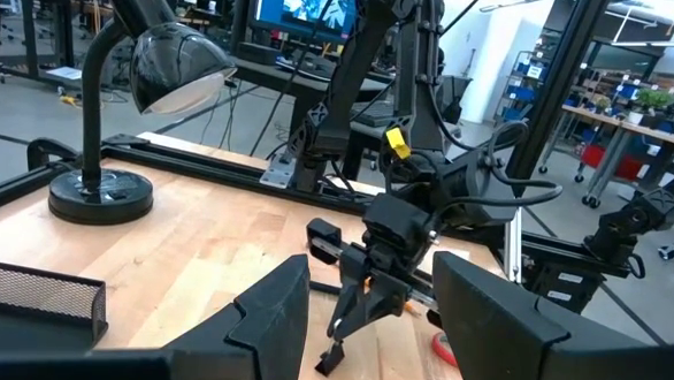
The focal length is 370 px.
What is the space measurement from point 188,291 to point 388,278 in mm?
221

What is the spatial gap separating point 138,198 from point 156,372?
0.54m

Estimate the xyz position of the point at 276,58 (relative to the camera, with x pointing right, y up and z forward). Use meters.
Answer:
(-0.204, 0.442, 1.260)

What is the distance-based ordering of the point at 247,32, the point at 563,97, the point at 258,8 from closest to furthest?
the point at 563,97 → the point at 258,8 → the point at 247,32

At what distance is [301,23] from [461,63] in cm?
426.3

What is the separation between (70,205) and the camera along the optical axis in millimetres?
467

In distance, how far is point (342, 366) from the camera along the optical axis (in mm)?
361

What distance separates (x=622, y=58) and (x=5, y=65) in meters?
7.03

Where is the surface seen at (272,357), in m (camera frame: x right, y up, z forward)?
(-0.012, -0.031, 0.067)

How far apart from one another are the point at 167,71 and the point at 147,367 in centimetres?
44.9

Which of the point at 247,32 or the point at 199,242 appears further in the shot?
the point at 247,32

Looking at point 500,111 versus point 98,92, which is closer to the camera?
point 98,92

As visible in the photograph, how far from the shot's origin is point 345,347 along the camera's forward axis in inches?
15.18

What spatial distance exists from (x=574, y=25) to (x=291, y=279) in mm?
662

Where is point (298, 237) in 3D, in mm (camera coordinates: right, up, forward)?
(-59, -73, 569)

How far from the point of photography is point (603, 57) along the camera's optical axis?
4873 millimetres

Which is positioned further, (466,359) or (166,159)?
(166,159)

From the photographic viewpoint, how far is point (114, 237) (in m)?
0.46

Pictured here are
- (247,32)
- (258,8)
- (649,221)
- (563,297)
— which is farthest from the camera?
(247,32)

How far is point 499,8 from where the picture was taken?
4723 millimetres

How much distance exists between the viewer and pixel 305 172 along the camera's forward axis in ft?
2.25

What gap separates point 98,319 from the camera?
32.2 cm

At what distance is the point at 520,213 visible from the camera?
0.66 meters
